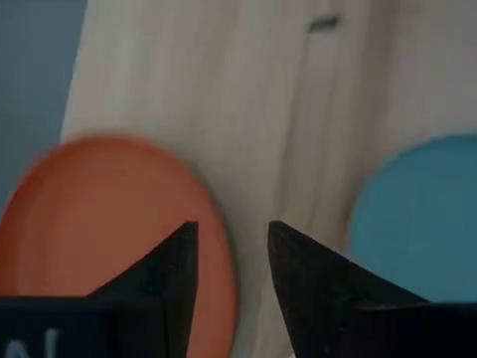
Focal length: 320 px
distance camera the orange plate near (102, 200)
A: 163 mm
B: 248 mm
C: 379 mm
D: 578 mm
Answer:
C
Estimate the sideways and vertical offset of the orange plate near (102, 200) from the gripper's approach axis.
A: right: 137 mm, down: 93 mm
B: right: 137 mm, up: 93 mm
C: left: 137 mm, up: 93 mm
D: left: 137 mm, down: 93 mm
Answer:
D
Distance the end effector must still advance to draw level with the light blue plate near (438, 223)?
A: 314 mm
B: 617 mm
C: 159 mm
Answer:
C
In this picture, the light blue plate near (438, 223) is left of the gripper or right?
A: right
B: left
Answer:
A
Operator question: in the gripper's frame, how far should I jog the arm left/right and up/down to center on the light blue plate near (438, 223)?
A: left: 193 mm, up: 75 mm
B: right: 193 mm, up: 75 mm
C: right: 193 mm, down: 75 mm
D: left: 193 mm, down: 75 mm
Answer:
C
